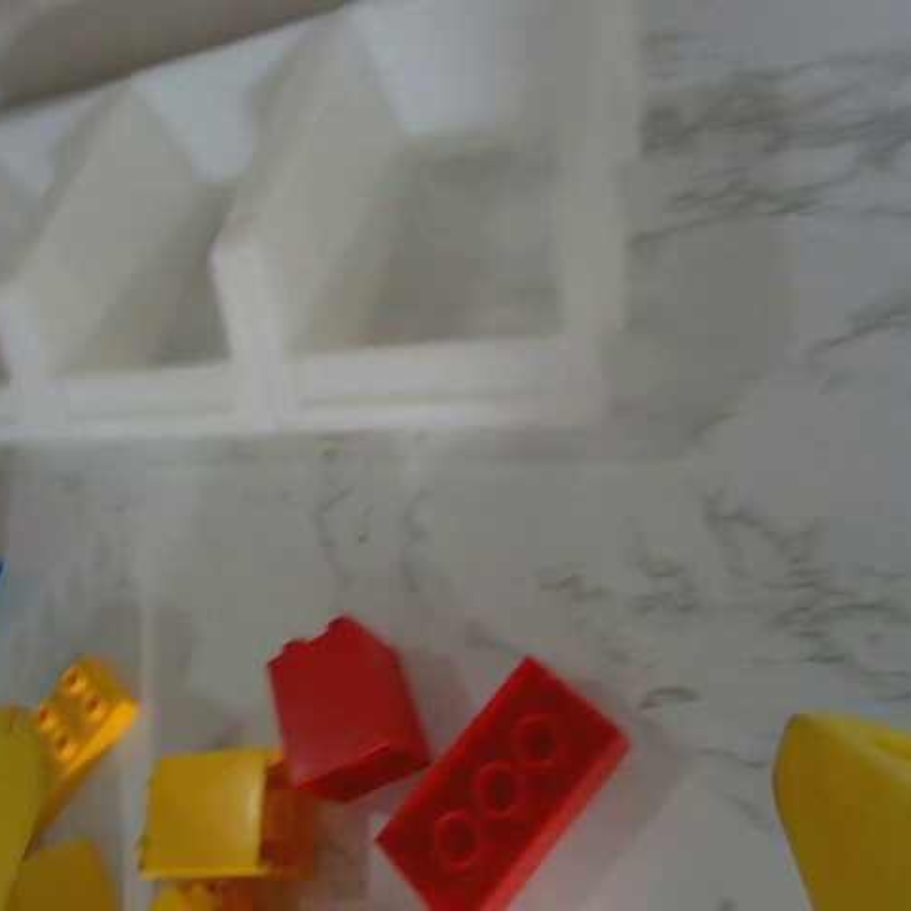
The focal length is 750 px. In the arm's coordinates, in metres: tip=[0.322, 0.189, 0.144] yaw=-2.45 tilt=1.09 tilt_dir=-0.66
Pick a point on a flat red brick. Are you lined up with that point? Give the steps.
Flat red brick: pixel (503, 782)
Where the gripper would land if lowered straight down: (606, 870)
Error right in the picture ≈ -0.020 m
Error up in the picture ≈ 0.019 m
Picture right, in the arm's axes = (cos(yaw), sin(yaw)) = (cos(-2.45), sin(-2.45)) = (-0.770, -0.638)
Picture up, in the arm's axes = (-sin(yaw), cos(yaw)) = (0.638, -0.770)
Move = error right × picture right + error up × picture up = -0.020 × (-0.770, -0.638) + 0.019 × (0.638, -0.770) = (0.028, -0.002) m
Goal = tip + move = (0.322, 0.189) + (0.028, -0.002) = (0.350, 0.187) m
Distance to move = √(0.028² + (-0.002)²) = 0.028 m
Lined up (within 0.02 m)? 0.028 ≥ 0.02, so no
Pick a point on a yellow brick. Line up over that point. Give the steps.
Yellow brick: pixel (217, 815)
Where the gripper would land if lowered straight down: (606, 870)
Error right in the picture ≈ -0.099 m
Error up in the picture ≈ 0.014 m
Picture right, in the arm's axes = (cos(yaw), sin(yaw)) = (cos(-2.45), sin(-2.45)) = (-0.770, -0.638)
Picture up, in the arm's axes = (-sin(yaw), cos(yaw)) = (0.638, -0.770)
Move = error right × picture right + error up × picture up = -0.099 × (-0.770, -0.638) + 0.014 × (0.638, -0.770) = (0.085, 0.052) m
Goal = tip + move = (0.322, 0.189) + (0.085, 0.052) = (0.407, 0.241) m
Distance to move = √(0.085² + 0.052²) = 0.100 m
Lined up before the move (within 0.02 m)? 0.100 ≥ 0.02, so no
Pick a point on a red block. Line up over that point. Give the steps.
Red block: pixel (350, 708)
Where the gripper would land if lowered straight down: (606, 870)
Error right in the picture ≈ -0.059 m
Error up in the picture ≈ 0.038 m
Picture right, in the arm's axes = (cos(yaw), sin(yaw)) = (cos(-2.45), sin(-2.45)) = (-0.770, -0.638)
Picture up, in the arm's axes = (-sin(yaw), cos(yaw)) = (0.638, -0.770)
Move = error right × picture right + error up × picture up = -0.059 × (-0.770, -0.638) + 0.038 × (0.638, -0.770) = (0.070, 0.008) m
Goal = tip + move = (0.322, 0.189) + (0.070, 0.008) = (0.392, 0.197) m
Distance to move = √(0.070² + 0.008²) = 0.070 m
Lined up before the move (within 0.02 m)? 0.070 ≥ 0.02, so no
